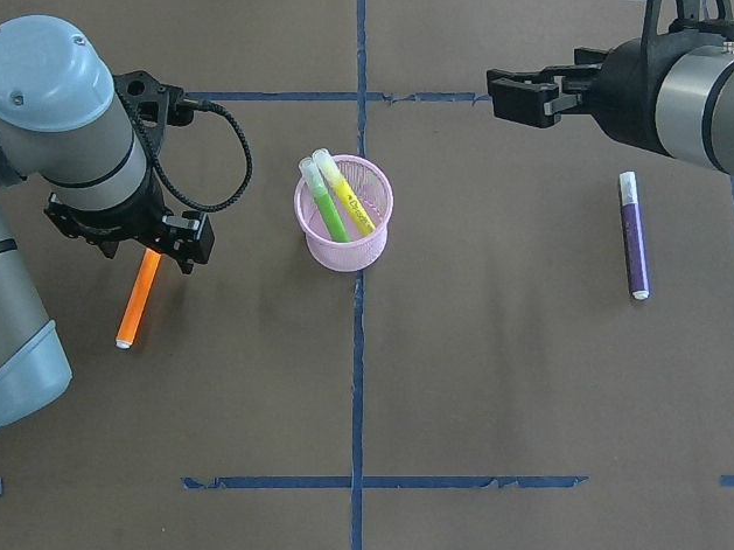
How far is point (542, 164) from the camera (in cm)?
87.0
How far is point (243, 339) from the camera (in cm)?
80.3
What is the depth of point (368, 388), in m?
0.788
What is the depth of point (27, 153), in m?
0.532
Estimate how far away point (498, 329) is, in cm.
81.0
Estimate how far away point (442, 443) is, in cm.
76.7
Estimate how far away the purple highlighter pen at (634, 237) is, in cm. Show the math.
Real span ≈ 13.5 cm
Endpoints: (627, 173), (641, 301)
Span in the image = √((641 - 627)² + (301 - 173)²) = 129 px
Focal length ≈ 820 px
Distance from the camera = focal length · real span / span in the image = 820 · 13.5 / 129 = 85.8 cm
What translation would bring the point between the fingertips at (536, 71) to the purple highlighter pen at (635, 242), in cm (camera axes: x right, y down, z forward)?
13.0, 15.1, 15.2
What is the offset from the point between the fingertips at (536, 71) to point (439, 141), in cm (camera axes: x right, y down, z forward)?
-6.6, 4.5, 20.6
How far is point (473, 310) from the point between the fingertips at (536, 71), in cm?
25.8
